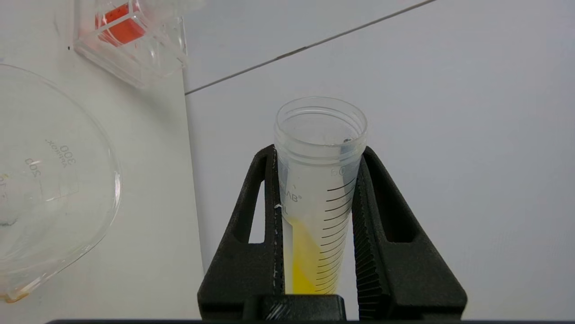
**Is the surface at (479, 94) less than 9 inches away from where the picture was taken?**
no

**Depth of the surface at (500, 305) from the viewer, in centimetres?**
28.2 centimetres

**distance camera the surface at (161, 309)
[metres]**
0.286 metres

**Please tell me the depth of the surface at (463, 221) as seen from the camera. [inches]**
12.1 inches

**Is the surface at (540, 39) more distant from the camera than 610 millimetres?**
no

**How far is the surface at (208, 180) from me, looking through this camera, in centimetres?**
40.8 centimetres

